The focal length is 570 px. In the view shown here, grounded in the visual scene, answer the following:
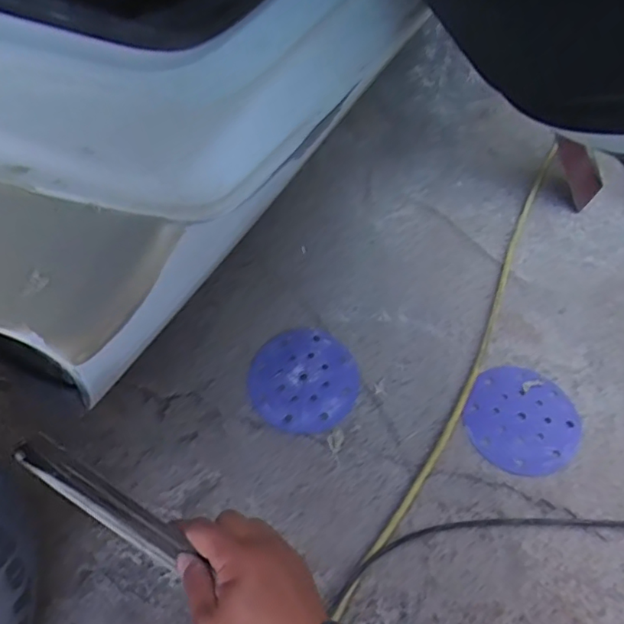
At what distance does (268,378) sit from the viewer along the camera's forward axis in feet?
2.472

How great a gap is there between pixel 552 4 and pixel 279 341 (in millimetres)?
518

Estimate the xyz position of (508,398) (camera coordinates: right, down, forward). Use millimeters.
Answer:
(255, 112, 735)

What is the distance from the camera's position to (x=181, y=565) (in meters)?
0.431

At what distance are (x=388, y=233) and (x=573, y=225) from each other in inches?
11.66

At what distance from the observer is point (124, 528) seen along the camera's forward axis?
45.5 cm

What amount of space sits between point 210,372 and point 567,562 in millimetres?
483

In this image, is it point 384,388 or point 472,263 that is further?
point 472,263

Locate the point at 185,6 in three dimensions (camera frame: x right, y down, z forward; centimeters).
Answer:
(-14.3, -34.4, 63.7)

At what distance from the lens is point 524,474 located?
686 mm

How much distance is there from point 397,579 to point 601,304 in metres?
0.484

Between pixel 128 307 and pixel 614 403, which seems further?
pixel 614 403

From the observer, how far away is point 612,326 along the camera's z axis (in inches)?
31.47

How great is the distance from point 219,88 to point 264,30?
127mm

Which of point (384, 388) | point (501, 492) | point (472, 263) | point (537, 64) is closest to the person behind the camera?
point (537, 64)

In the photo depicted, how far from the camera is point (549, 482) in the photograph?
0.678m

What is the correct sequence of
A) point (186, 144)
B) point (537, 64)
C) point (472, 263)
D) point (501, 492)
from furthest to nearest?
1. point (472, 263)
2. point (501, 492)
3. point (186, 144)
4. point (537, 64)

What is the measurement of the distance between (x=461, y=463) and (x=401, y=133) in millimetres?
606

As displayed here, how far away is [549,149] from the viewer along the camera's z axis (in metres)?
0.970

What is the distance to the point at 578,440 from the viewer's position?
0.699 metres

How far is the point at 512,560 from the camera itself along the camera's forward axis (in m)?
0.640

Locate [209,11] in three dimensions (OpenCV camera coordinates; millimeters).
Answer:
(-115, -339, 638)

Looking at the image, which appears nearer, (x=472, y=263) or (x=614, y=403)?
(x=614, y=403)
